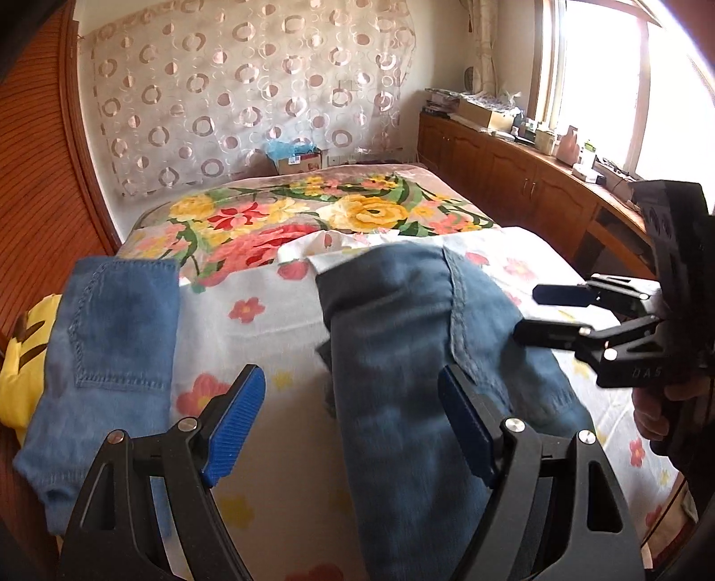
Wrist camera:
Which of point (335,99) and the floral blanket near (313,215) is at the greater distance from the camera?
point (335,99)
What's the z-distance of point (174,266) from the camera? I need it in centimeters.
25.7 centimeters
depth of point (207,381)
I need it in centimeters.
20.2 centimeters
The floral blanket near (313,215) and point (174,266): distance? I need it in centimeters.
75.0 centimeters
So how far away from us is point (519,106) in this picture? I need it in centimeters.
126.1 centimeters
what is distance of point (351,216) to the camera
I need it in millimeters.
957 millimeters
